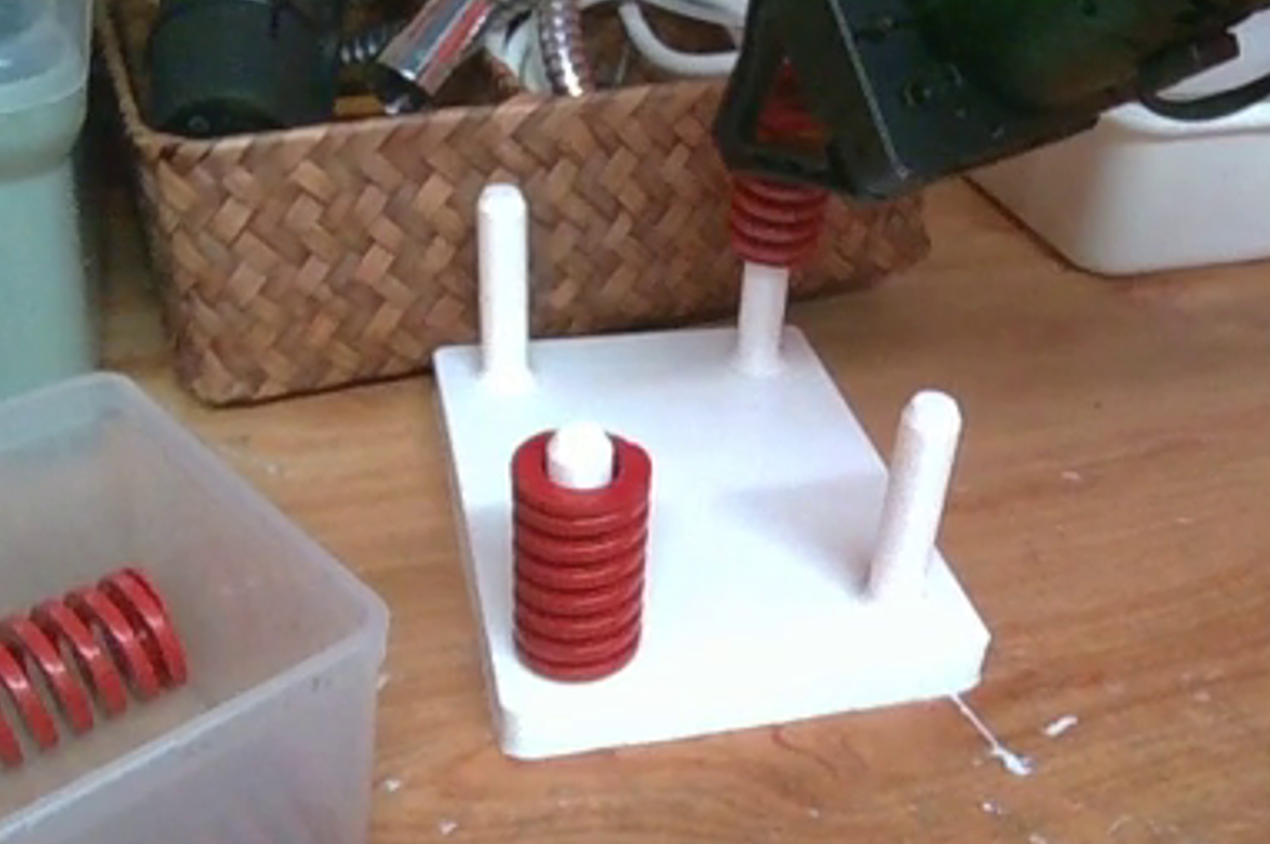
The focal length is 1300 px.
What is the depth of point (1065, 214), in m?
0.521
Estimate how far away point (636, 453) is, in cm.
27.7
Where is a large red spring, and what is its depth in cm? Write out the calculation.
Location: (101, 649)
Edge pixels: (13, 615), (62, 728)
Size in the image = sqrt((62 - 13)^2 + (728 - 615)^2) = 123 px
True size ≈ 2.6 cm
Depth = focal length * true size / size in the image = 1300 * 2.6 / 123 = 27.5 cm
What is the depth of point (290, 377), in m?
0.388
